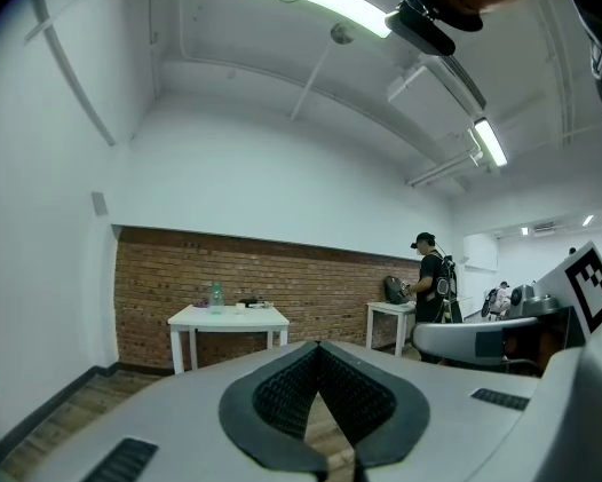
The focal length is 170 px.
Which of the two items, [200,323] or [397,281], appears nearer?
[200,323]

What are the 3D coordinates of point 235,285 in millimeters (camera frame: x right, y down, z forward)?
(-651, 428, 1623)

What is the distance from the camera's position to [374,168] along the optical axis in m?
2.46

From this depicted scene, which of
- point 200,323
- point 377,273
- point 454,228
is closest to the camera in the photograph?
point 200,323

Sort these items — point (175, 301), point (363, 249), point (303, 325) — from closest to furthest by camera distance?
point (175, 301)
point (303, 325)
point (363, 249)

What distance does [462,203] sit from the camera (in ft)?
10.07

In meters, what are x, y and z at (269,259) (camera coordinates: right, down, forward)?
(-0.330, 0.189, 1.797)

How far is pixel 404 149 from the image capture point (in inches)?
95.99

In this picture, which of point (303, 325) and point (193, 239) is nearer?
point (193, 239)

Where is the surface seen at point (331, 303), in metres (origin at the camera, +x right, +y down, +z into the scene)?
(0.355, 0.746, 1.945)

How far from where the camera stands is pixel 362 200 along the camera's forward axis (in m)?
2.23

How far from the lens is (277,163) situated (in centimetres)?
187.6

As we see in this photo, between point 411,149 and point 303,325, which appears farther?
point 411,149

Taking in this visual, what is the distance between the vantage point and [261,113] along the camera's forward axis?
1914 millimetres

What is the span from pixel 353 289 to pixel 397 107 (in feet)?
7.07

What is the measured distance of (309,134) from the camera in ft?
6.93

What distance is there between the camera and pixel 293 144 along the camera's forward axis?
1997 mm

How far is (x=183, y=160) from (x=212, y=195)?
19.44 inches

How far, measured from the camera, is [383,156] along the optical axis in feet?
8.57

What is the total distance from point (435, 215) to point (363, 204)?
203.9 cm

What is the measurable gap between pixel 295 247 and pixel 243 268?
23.77 inches

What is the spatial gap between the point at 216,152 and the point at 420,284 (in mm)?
2449

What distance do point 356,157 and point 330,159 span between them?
49.2cm
